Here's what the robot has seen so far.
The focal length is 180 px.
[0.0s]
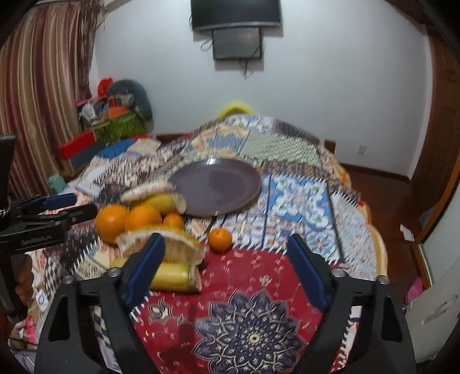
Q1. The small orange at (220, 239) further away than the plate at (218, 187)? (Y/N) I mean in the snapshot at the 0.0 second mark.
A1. N

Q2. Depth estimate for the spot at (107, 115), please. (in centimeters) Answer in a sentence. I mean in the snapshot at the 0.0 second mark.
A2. The distance from the camera to the spot at (107, 115) comes out to 123 cm.

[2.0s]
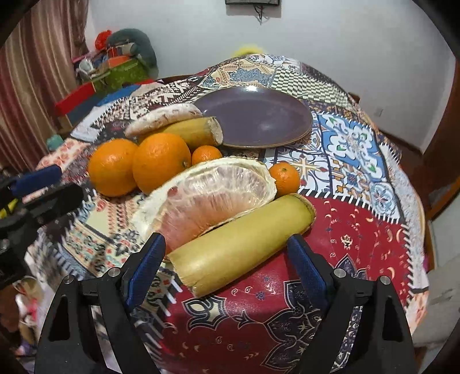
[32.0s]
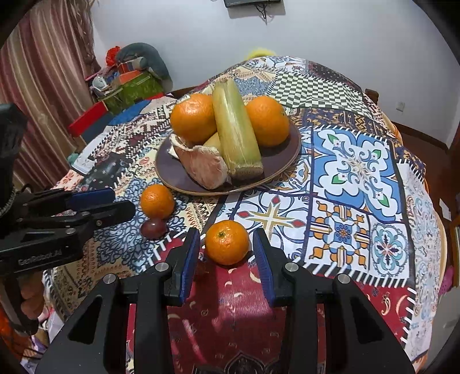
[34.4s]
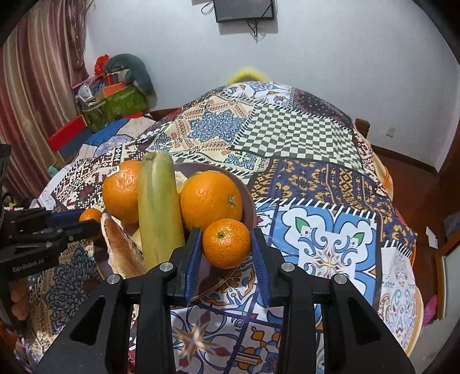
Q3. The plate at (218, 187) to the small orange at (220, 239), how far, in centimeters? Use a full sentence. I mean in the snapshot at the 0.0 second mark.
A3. The 3D distance between the plate at (218, 187) and the small orange at (220, 239) comes to 15 cm.

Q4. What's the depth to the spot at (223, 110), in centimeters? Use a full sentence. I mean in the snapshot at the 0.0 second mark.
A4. Along the camera's viewing axis, the spot at (223, 110) is 147 cm out.

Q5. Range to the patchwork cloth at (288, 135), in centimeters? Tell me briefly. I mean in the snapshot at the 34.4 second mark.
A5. The depth of the patchwork cloth at (288, 135) is 34 cm.

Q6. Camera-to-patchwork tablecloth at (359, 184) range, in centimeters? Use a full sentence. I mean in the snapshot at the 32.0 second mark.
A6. The distance from the camera to the patchwork tablecloth at (359, 184) is 16 cm.

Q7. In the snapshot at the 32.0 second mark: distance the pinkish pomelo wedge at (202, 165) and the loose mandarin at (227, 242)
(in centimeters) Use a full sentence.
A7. The segment joining the pinkish pomelo wedge at (202, 165) and the loose mandarin at (227, 242) has a length of 7 cm.

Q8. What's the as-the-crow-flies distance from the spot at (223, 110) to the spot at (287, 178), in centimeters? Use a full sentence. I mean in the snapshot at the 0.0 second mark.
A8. The spot at (223, 110) and the spot at (287, 178) sit about 131 cm from each other.

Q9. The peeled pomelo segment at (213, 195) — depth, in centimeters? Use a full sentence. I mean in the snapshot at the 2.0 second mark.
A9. The distance between the lens and the peeled pomelo segment at (213, 195) is 13 cm.

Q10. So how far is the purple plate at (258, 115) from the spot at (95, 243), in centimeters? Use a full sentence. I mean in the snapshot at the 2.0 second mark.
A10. The purple plate at (258, 115) and the spot at (95, 243) sit about 27 cm from each other.

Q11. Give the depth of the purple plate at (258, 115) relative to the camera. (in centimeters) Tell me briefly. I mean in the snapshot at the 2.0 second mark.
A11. The purple plate at (258, 115) sits 26 cm from the camera.

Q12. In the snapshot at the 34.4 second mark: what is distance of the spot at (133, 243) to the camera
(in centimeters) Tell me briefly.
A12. The spot at (133, 243) is at a depth of 15 cm.

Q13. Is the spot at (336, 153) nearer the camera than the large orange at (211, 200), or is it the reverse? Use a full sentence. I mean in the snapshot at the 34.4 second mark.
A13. Of the spot at (336, 153) and the large orange at (211, 200), the shallower in depth is the large orange at (211, 200).

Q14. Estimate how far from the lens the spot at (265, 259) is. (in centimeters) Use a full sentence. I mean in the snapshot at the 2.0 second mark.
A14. The camera is separated from the spot at (265, 259) by 11 cm.

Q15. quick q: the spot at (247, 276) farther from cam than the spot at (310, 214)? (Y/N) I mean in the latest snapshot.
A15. N

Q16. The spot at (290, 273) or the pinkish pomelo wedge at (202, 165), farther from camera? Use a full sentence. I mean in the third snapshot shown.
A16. Of the spot at (290, 273) and the pinkish pomelo wedge at (202, 165), the one with the larger depth is the pinkish pomelo wedge at (202, 165).

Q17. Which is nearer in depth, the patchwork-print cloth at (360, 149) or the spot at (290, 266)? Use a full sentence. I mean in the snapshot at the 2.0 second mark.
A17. Comparing the patchwork-print cloth at (360, 149) with the spot at (290, 266), the nearer to the camera is the spot at (290, 266).

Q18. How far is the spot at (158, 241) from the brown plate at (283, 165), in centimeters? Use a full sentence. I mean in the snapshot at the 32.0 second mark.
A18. In the real scene, the spot at (158, 241) and the brown plate at (283, 165) are separated by 14 cm, point to point.

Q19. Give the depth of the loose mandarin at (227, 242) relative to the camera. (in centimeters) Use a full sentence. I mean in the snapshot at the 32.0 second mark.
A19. The distance between the lens and the loose mandarin at (227, 242) is 12 cm.

